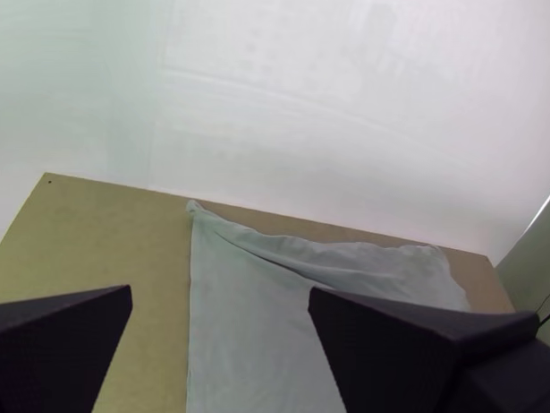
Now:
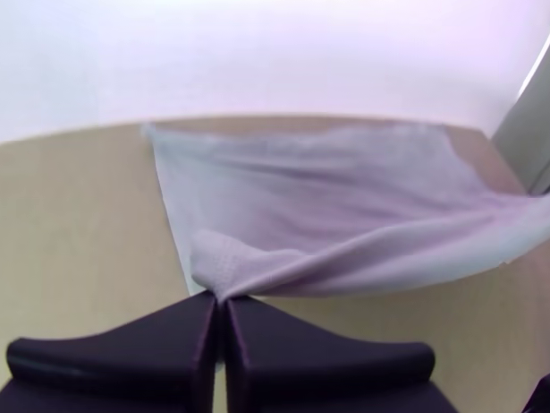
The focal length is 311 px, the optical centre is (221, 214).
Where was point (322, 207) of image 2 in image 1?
hidden
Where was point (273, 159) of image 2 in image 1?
[286, 256]
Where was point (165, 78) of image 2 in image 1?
[216, 167]
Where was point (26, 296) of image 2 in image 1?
hidden
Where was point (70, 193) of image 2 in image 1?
[115, 238]
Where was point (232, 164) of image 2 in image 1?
[252, 253]
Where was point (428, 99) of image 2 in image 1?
[439, 225]
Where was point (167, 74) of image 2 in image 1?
[218, 164]
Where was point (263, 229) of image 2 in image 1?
[263, 311]
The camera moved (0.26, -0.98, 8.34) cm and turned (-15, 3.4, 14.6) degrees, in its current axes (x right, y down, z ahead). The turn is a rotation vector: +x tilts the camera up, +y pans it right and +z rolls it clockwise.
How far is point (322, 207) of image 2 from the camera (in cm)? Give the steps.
Same point in image 1: hidden, so can't triangulate
Depth by eye ≈ 39.1 cm
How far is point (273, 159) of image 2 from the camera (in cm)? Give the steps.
Same point in image 1: (286, 256)
Lens distortion: small
With the camera's turn undone = (286, 256) rotated by (15, -3.4, -14.6) degrees = (265, 160)
Shift in x = 265 - 273 = -8 px, too small to triangulate
Depth by eye ≈ 43.8 cm
